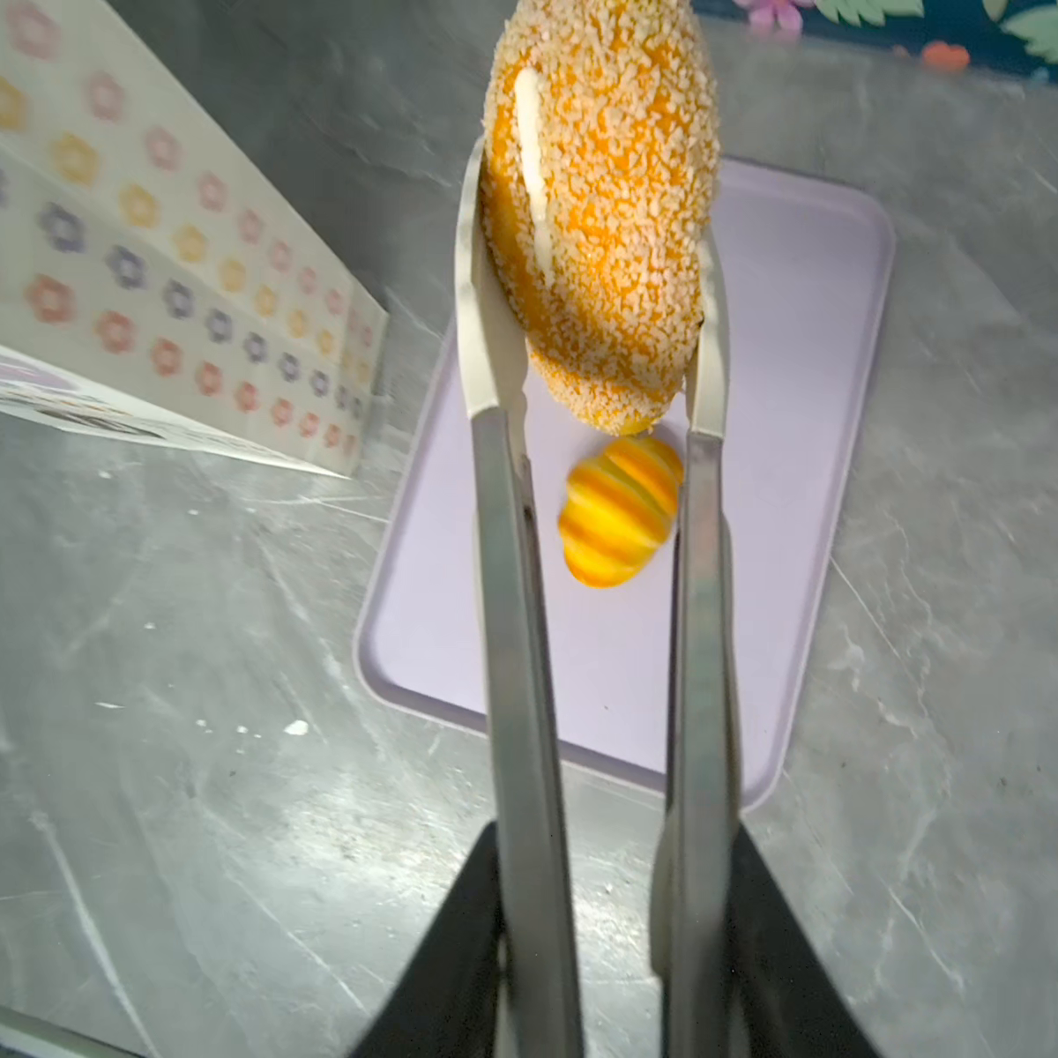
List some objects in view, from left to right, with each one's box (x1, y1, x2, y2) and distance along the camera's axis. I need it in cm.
- light purple tray: [355, 161, 895, 807]; 39.9 cm
- yellow striped toy food: [559, 436, 683, 588]; 33.3 cm

